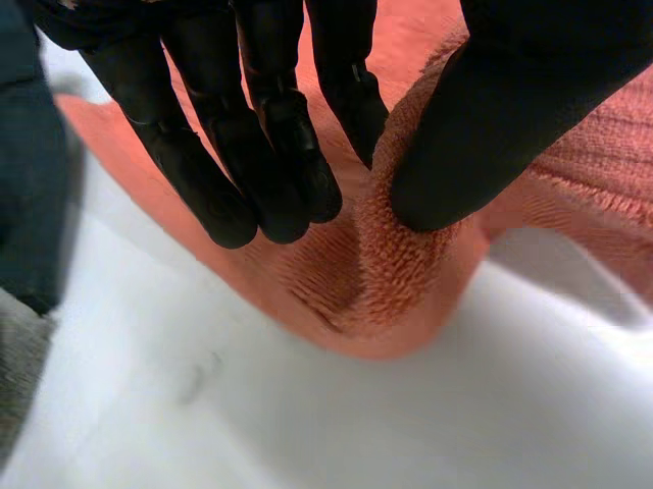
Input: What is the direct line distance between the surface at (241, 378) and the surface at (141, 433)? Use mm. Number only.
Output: 51
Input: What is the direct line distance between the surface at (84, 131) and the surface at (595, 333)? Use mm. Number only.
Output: 280
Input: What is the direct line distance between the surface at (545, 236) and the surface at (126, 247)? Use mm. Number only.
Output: 208
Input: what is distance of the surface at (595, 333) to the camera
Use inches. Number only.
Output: 6.0
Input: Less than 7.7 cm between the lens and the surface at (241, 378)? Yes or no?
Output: No
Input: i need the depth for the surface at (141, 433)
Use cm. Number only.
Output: 17.6
